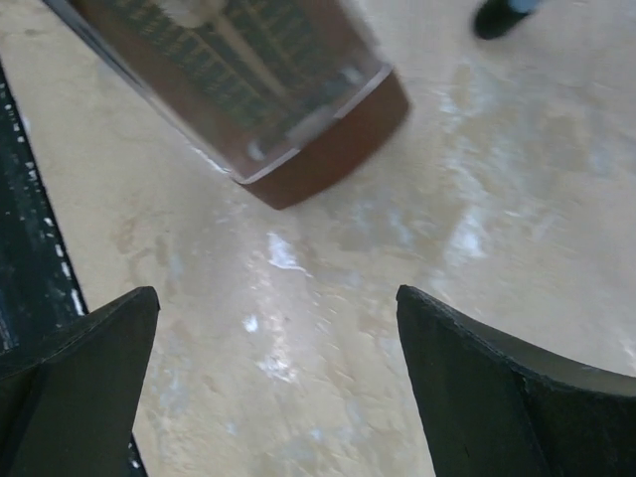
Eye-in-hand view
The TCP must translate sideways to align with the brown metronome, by 3 millimetres left.
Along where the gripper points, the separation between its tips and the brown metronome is 61 millimetres.
